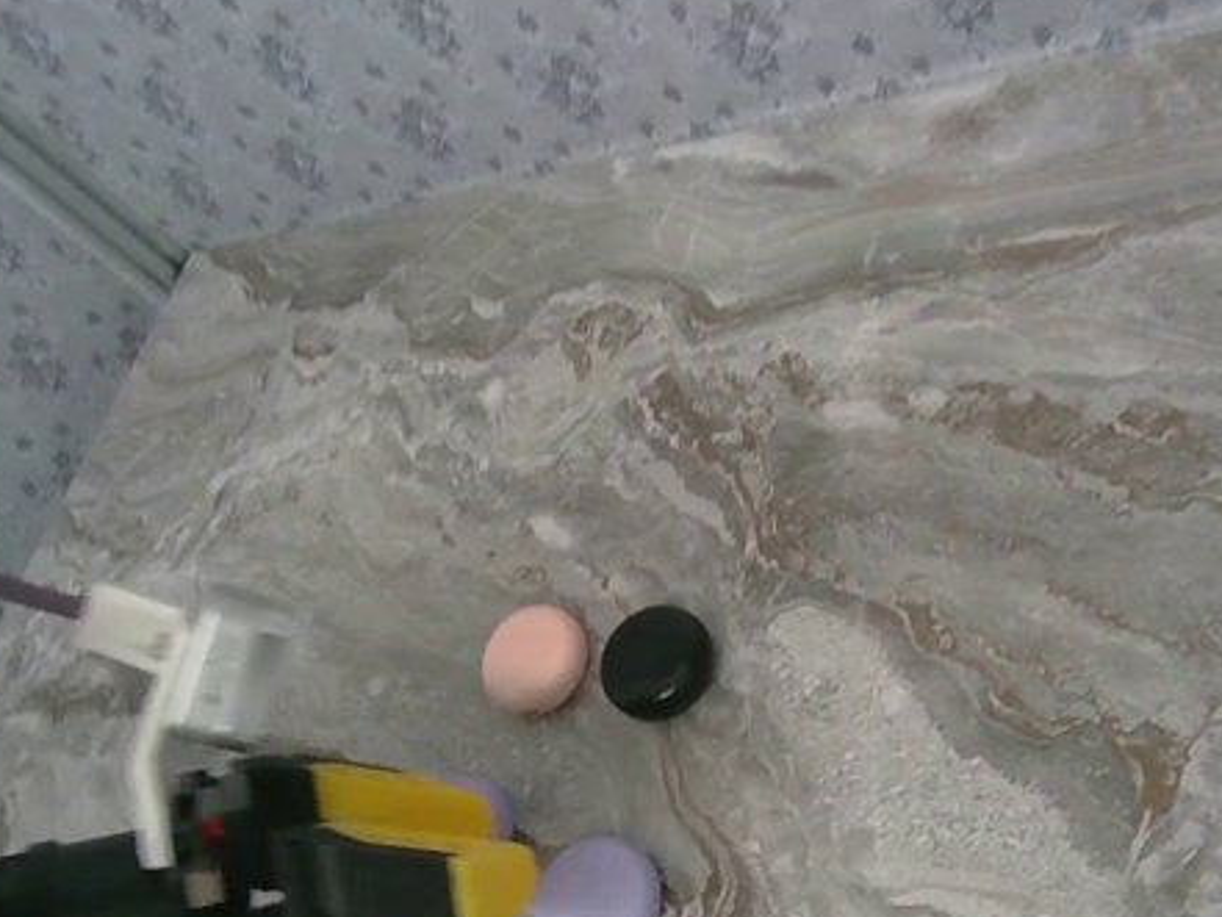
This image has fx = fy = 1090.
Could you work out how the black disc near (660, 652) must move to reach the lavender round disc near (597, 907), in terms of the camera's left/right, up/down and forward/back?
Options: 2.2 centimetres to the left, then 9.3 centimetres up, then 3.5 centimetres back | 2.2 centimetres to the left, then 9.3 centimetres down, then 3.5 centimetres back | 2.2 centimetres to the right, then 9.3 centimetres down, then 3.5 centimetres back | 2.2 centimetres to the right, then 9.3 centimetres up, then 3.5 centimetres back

2.2 centimetres to the left, then 9.3 centimetres down, then 3.5 centimetres back

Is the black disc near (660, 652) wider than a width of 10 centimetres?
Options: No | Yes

No

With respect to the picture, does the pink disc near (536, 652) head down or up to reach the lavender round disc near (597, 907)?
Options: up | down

down

